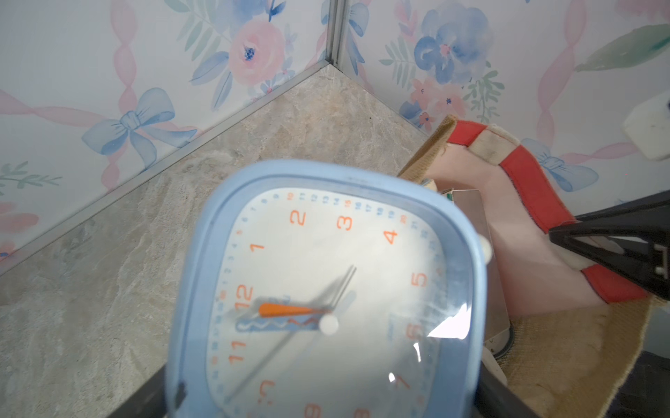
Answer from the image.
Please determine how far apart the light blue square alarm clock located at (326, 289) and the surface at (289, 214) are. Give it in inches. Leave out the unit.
1.0
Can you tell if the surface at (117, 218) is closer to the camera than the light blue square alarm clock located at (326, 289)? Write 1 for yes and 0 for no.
0
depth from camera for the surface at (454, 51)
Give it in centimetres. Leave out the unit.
47.3
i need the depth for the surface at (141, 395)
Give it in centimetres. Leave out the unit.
6.4
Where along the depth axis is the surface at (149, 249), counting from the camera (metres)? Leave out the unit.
0.384
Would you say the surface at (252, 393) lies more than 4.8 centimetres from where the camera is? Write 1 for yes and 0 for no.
1
